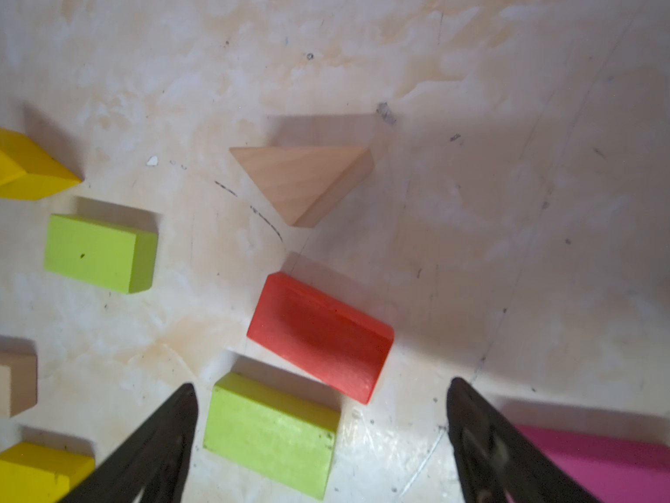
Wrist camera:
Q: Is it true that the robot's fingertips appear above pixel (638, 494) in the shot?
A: yes
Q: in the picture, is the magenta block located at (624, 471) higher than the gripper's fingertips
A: no
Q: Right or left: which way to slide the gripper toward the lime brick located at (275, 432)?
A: left
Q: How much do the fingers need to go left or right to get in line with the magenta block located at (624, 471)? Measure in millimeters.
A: right by 103 millimeters
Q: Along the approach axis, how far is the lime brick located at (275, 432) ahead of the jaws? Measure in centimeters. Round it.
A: 2 centimeters
